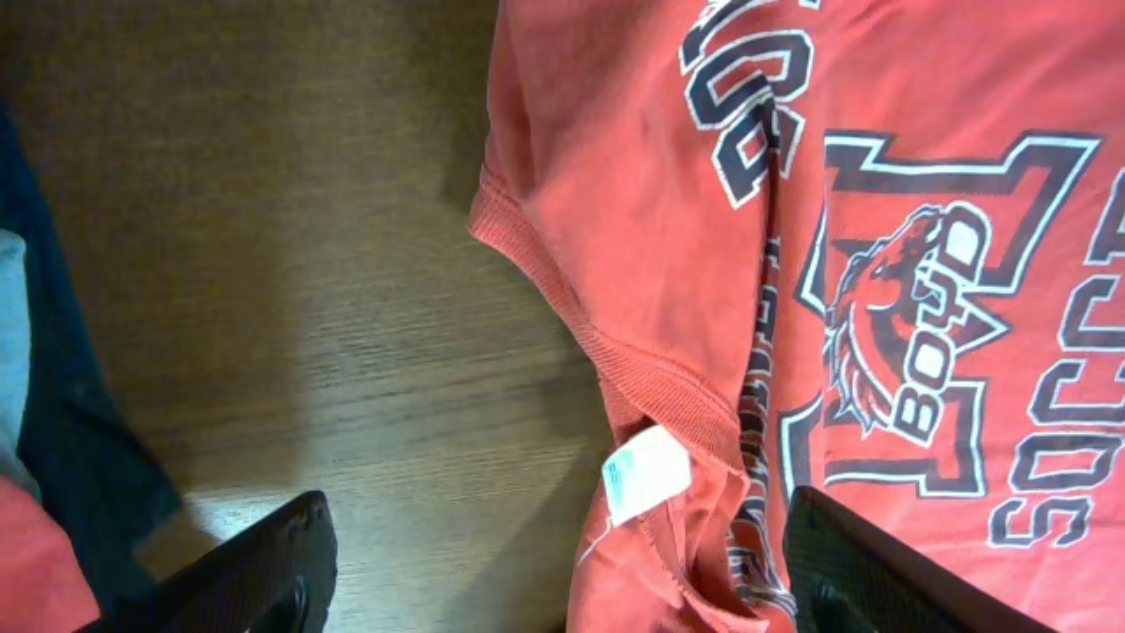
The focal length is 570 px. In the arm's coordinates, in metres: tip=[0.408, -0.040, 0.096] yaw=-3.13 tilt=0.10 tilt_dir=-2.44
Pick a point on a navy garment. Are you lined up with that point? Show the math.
Navy garment: at (111, 498)
Where the gripper would land: (538, 295)
Offset right in the picture ~ -0.142 m
Offset up in the picture ~ -0.059 m
Picture right, in the arm's axes = (cos(yaw), sin(yaw)) = (cos(-3.13), sin(-3.13)) = (-1.000, -0.012)
Picture up, in the arm's axes = (-sin(yaw), cos(yaw)) = (0.012, -1.000)
Move = offset right * picture right + offset up * picture up = -0.142 * (-1.000, -0.012) + (-0.059) * (0.012, -1.000) = (0.141, 0.061) m
New position = tip + move = (0.408, -0.040) + (0.141, 0.061) = (0.549, 0.021) m
Length of the move = sqrt(0.141**2 + 0.061**2) = 0.154 m
Lined up (within 0.02 m)? 0.154 >= 0.02, so no
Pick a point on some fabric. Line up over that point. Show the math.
Fabric: at (798, 203)
Where the gripper would land: (538, 295)
Offset right in the picture ~ 0.077 m
Offset up in the picture ~ 0.035 m
Picture right, in the arm's axes = (cos(yaw), sin(yaw)) = (cos(-3.13), sin(-3.13)) = (-1.000, -0.012)
Picture up, in the arm's axes = (-sin(yaw), cos(yaw)) = (0.012, -1.000)
Move = offset right * picture right + offset up * picture up = 0.077 * (-1.000, -0.012) + 0.035 * (0.012, -1.000) = (-0.077, -0.036) m
New position = tip + move = (0.408, -0.040) + (-0.077, -0.036) = (0.331, -0.076) m
Length of the move = sqrt((-0.077)**2 + (-0.036)**2) = 0.085 m
Lined up before the move (within 0.02 m)? 0.085 >= 0.02, so no
